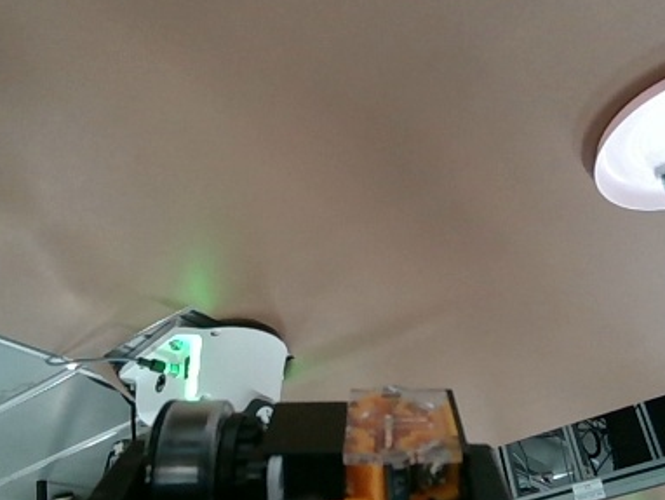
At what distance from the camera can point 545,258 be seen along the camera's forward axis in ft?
2.472

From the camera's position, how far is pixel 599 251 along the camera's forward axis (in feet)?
2.473

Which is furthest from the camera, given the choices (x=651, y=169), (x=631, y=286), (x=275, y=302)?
(x=631, y=286)

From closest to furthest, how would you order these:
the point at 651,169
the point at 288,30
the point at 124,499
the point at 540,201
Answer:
the point at 124,499
the point at 288,30
the point at 651,169
the point at 540,201

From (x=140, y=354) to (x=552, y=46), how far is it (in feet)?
1.932

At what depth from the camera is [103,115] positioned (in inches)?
20.60

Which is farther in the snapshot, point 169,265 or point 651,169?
point 169,265

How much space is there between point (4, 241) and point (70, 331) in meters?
0.181

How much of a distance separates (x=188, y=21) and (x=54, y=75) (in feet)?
0.359

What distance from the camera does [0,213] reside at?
1.998 feet

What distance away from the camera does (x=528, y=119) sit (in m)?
0.567

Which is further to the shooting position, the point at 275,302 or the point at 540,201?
the point at 275,302

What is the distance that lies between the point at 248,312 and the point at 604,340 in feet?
1.683

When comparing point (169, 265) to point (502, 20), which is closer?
point (502, 20)

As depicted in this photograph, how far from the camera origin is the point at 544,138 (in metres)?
0.589

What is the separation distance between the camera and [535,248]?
0.734 meters

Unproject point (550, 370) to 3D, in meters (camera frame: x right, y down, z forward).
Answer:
(0.330, 0.181, 1.011)

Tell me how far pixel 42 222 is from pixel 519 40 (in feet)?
1.458

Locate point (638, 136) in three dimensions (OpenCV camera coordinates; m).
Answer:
(0.269, -0.100, 0.583)

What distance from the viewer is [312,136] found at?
56.3 cm

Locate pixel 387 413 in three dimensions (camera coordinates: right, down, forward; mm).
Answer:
(12, 35, 145)

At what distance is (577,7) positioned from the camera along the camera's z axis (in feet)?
1.569

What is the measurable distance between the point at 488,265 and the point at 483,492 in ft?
2.094
